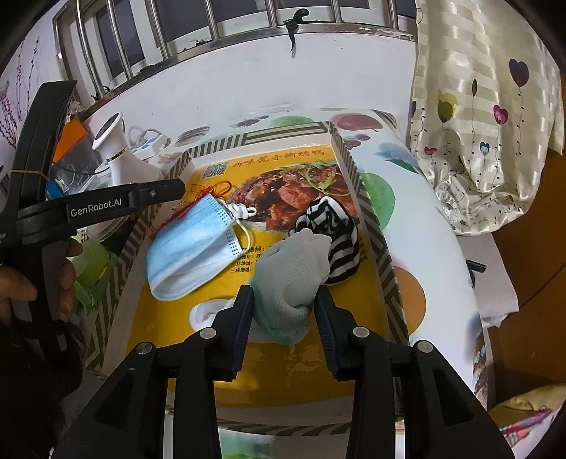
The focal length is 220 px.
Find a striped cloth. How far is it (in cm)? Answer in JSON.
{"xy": [340, 233], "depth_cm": 14.0}
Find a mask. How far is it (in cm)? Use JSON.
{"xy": [191, 251], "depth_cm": 15.5}
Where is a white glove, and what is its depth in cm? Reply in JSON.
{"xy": [290, 272], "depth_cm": 10.6}
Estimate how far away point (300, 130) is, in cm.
28.1
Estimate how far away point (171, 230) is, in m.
0.166
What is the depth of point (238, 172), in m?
0.275
